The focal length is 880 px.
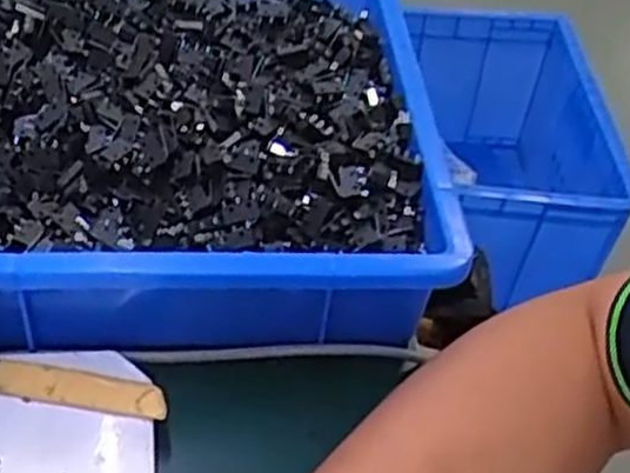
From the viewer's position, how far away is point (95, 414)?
40.6 cm

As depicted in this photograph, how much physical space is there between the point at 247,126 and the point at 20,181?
12.4 cm

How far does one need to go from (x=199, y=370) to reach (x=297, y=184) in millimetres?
108

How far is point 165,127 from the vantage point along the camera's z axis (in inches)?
19.14

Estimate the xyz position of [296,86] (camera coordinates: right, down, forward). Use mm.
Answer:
(-11, -88, 516)

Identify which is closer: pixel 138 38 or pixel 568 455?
pixel 568 455

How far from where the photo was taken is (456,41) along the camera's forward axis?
127.0 centimetres

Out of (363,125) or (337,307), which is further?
(363,125)

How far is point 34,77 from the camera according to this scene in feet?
1.623

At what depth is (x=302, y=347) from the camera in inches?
17.63

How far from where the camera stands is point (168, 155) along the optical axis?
470mm

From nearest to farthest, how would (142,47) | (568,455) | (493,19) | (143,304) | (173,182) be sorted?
(568,455), (143,304), (173,182), (142,47), (493,19)

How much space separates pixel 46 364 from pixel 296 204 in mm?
148

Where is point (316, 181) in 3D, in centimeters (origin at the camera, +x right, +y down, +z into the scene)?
(0.1, -2.8, 45.7)

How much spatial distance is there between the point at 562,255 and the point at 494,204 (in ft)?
0.378

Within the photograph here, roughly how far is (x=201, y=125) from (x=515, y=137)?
934mm

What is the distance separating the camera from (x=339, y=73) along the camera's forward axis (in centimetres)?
53.0

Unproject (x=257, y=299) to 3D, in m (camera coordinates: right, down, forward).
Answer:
(-0.027, 0.030, 0.419)

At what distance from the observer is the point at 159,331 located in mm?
442

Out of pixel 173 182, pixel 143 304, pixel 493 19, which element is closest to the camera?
pixel 143 304

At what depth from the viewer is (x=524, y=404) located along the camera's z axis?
0.375 meters

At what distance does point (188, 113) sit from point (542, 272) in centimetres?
63.7

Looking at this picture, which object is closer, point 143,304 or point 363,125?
point 143,304
